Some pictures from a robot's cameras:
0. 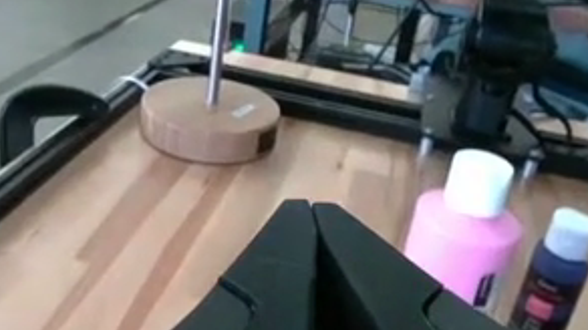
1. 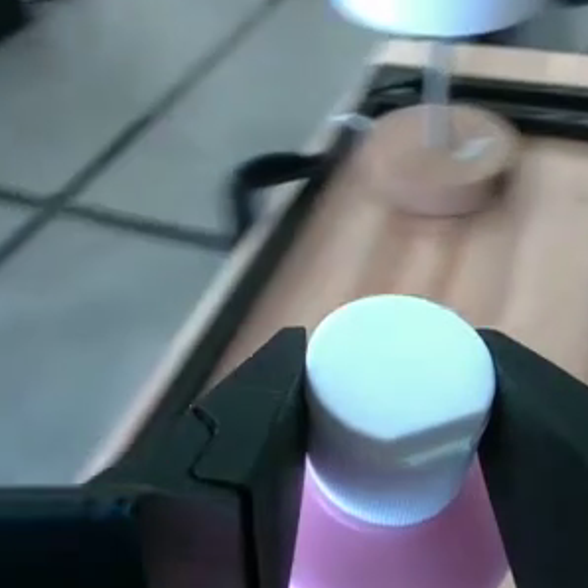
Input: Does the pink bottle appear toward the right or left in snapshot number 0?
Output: right
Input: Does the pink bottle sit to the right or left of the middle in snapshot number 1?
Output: right
